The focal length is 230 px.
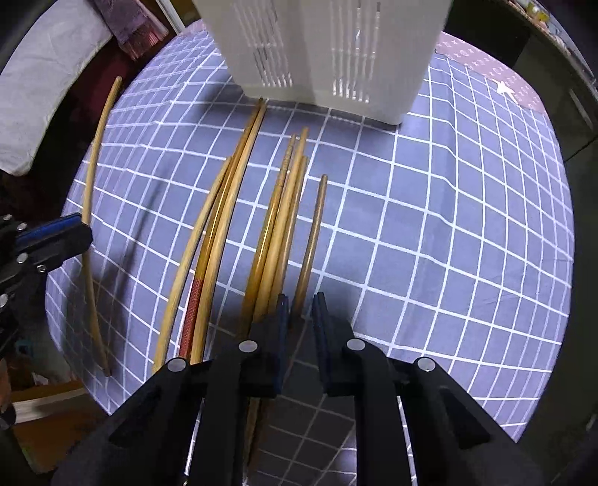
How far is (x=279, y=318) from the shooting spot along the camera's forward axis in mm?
99

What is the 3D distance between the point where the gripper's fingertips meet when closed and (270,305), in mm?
17

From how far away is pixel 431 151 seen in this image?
135 mm

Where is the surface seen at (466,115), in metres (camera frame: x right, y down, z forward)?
(0.151, -0.116, 0.137)

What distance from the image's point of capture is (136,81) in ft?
0.694

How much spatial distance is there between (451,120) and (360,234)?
13.3cm

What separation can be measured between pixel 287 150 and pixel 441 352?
0.170m

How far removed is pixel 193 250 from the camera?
145 millimetres

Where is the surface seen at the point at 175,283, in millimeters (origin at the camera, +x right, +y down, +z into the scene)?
(-83, 25, 142)

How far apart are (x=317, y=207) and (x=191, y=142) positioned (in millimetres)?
121

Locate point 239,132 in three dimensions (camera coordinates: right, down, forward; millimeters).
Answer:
(-44, -88, 158)

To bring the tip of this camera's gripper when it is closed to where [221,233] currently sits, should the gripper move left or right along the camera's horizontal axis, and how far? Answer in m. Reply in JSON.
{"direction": "left", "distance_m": 0.049}

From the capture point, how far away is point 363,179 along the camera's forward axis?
0.139 m

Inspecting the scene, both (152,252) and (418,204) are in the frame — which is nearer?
(418,204)

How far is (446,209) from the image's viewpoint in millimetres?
128

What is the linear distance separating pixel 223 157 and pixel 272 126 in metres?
0.044

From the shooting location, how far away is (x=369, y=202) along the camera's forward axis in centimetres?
13.6

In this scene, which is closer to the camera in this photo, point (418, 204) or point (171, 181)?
point (418, 204)

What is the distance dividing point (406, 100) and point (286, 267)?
13.1cm

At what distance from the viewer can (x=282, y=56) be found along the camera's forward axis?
0.108 meters

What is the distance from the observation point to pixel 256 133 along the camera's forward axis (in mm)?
154

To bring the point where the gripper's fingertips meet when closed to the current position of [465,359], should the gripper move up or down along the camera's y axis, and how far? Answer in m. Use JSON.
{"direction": "down", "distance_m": 0.039}

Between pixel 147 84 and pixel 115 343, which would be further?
pixel 147 84

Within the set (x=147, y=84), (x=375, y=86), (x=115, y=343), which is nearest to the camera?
(x=375, y=86)

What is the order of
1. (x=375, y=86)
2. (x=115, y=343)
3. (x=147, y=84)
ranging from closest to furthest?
(x=375, y=86) < (x=115, y=343) < (x=147, y=84)

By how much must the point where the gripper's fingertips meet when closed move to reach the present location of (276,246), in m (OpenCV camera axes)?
(-0.013, -0.037, 0.005)

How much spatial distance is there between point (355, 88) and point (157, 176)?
168 mm
